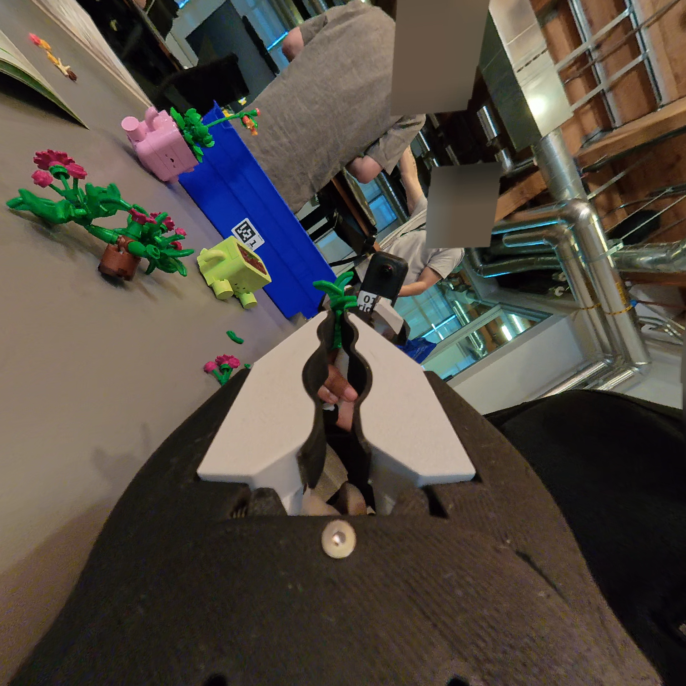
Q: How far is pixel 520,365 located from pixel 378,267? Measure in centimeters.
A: Looks like 326.5 centimeters.
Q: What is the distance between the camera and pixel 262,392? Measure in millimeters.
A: The camera is 86 millimeters from pixel 262,392.
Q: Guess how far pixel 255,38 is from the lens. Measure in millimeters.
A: Roughly 4624 millimeters.
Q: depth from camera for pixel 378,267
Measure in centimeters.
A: Around 33.2 centimeters.
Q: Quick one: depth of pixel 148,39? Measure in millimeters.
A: The depth is 1682 millimeters.
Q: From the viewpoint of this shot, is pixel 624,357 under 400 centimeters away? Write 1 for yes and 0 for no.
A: 1
